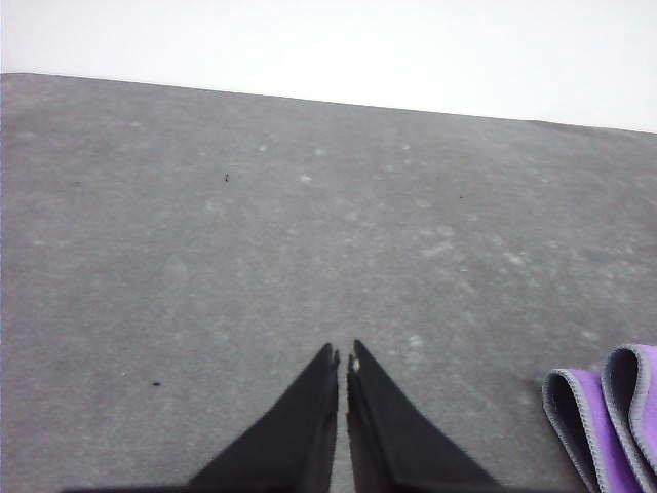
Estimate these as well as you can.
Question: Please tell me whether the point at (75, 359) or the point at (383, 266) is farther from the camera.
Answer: The point at (383, 266).

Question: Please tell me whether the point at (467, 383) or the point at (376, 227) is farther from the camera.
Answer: The point at (376, 227).

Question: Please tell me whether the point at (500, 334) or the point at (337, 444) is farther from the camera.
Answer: The point at (500, 334).

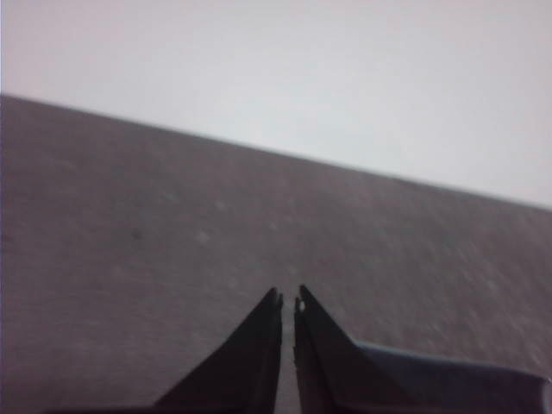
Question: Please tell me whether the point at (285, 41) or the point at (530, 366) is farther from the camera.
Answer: The point at (285, 41).

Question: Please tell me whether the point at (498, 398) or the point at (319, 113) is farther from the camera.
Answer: The point at (319, 113).

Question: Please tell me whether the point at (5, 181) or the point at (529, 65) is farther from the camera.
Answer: The point at (529, 65).

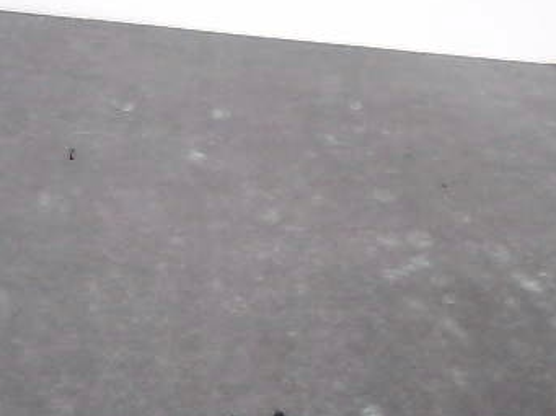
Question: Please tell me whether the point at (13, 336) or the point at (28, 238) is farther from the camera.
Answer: The point at (28, 238).

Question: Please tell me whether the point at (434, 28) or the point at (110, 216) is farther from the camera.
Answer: The point at (434, 28).

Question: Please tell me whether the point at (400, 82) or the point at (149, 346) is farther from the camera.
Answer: The point at (400, 82).

